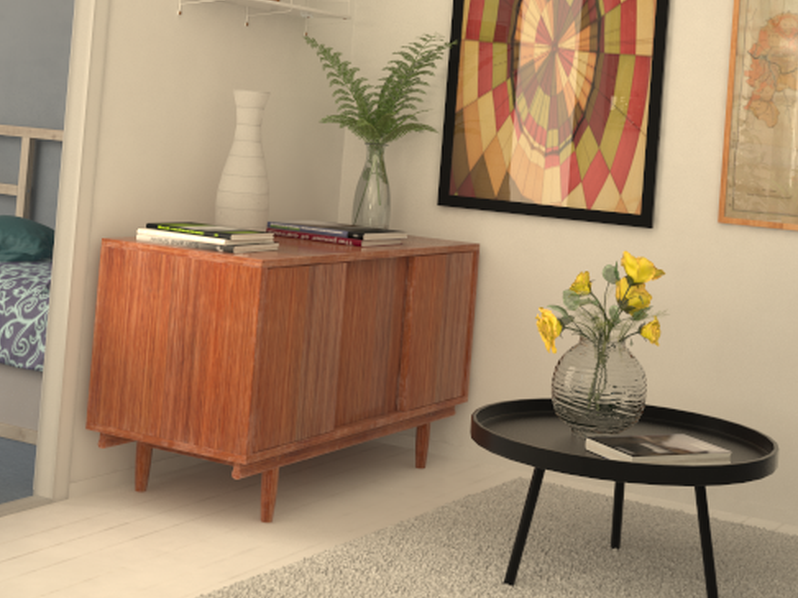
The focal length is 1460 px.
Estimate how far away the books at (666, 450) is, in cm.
352.1
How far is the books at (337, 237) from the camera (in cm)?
460.9
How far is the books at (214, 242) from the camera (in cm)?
407.4
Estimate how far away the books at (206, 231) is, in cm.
407.4
